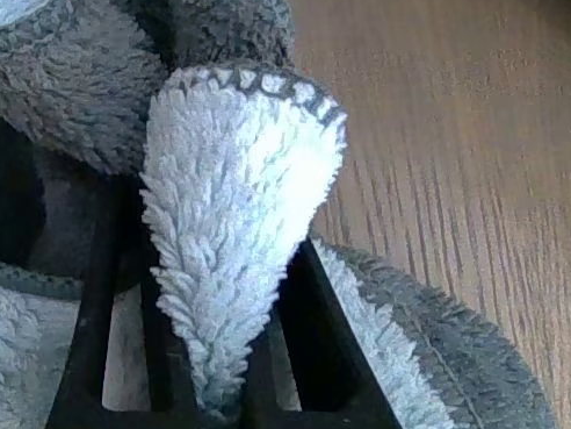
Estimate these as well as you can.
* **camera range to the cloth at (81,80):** 5in
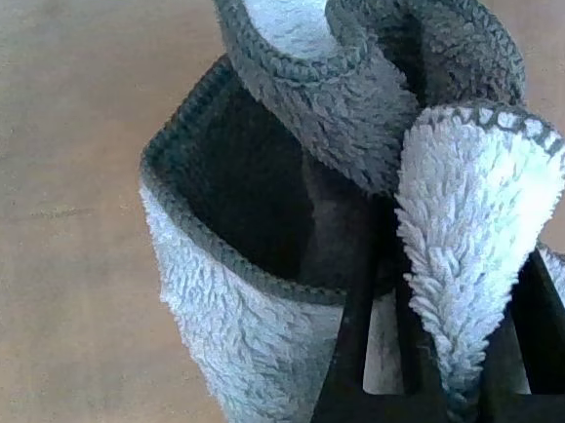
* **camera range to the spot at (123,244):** 11in
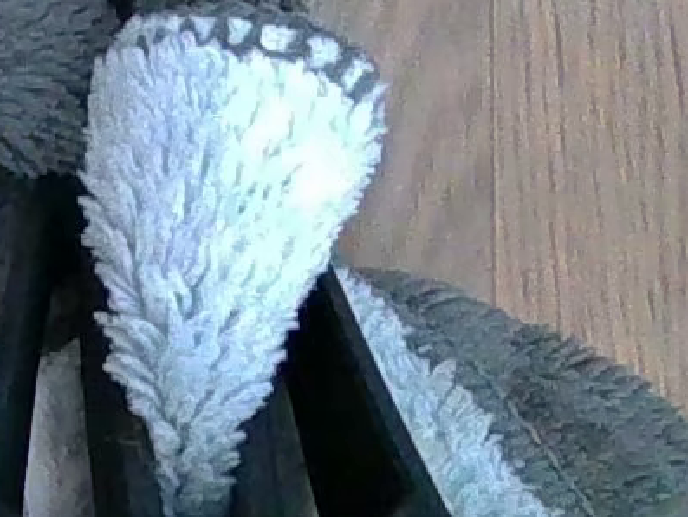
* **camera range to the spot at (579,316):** 10in
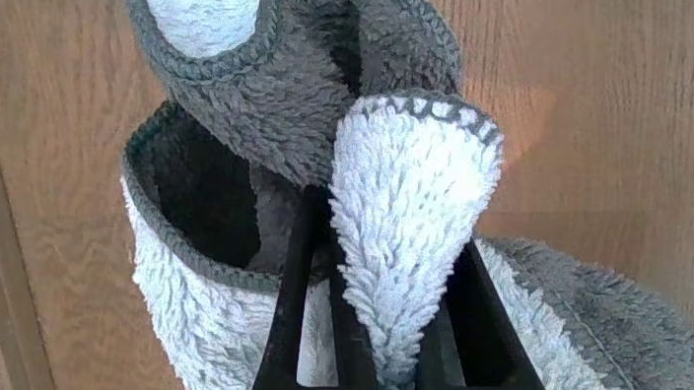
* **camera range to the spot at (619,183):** 19in
